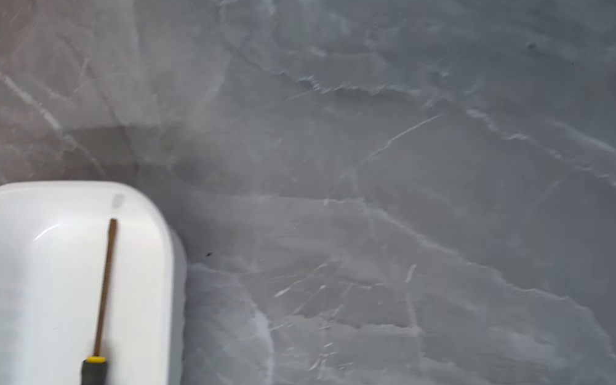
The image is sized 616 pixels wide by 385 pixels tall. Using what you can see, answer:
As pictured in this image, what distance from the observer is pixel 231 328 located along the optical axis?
289 millimetres

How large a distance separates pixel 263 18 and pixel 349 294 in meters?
0.213

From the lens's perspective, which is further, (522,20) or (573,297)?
(522,20)

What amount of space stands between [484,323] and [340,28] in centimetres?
21.9

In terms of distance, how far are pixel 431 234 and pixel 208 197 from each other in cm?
15.9

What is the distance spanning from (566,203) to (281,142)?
0.187 meters

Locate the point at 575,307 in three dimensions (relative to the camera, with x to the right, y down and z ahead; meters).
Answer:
(0.159, 0.068, 0.291)

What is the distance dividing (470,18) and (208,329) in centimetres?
28.0

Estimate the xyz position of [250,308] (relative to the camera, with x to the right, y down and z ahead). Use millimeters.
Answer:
(-42, 78, 292)

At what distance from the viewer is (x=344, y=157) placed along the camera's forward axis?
1.032ft

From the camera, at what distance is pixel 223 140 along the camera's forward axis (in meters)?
0.321

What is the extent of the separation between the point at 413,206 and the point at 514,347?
0.101 metres

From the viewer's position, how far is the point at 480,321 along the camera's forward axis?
289 millimetres

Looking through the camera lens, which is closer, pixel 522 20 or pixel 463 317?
pixel 463 317

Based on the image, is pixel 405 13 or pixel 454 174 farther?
pixel 405 13

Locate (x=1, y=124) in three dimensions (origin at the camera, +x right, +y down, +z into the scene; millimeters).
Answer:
(-277, -59, 331)

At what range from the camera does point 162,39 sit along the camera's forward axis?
342 mm

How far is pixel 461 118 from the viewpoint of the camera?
0.318 m

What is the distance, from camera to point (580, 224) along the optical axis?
0.301 m

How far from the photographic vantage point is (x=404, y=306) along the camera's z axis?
0.291 m

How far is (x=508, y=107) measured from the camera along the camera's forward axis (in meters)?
0.319
